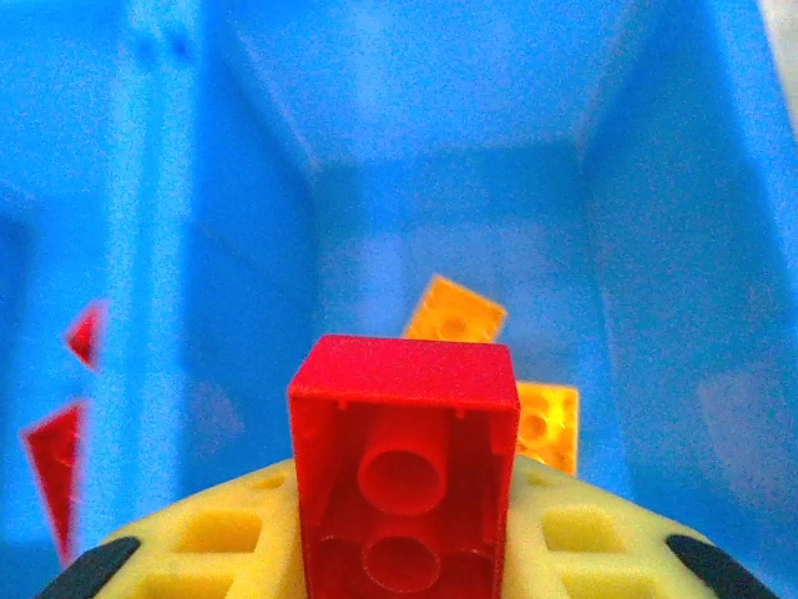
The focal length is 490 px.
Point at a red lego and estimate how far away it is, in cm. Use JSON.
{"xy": [405, 424], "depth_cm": 6.5}
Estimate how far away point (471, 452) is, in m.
0.066
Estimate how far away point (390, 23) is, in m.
0.157
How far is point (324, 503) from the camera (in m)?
0.071
